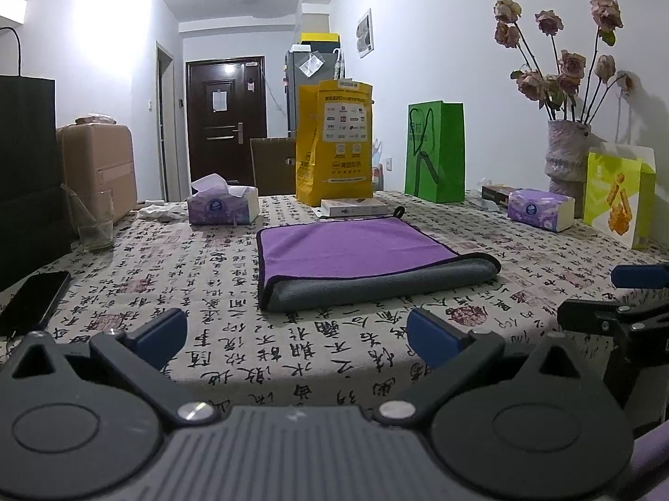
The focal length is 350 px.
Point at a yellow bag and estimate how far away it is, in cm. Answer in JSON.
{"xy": [334, 146], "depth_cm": 78.1}
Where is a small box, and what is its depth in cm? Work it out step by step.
Pixel: (354, 206)
Opposite edges: (320, 208), (388, 206)
Apparent size = sqrt((388 - 320)^2 + (208 - 206)^2) = 68 px
Real size ≈ 14.6 cm
Depth = focal length * real size / apparent size = 350 * 14.6 / 68 = 75.1 cm
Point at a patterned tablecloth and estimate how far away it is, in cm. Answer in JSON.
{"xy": [208, 301], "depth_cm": 36.5}
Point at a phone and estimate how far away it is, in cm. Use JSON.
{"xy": [31, 301], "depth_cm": 32.0}
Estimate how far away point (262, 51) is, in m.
4.510
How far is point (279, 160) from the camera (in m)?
1.512
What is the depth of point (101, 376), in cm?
7.6
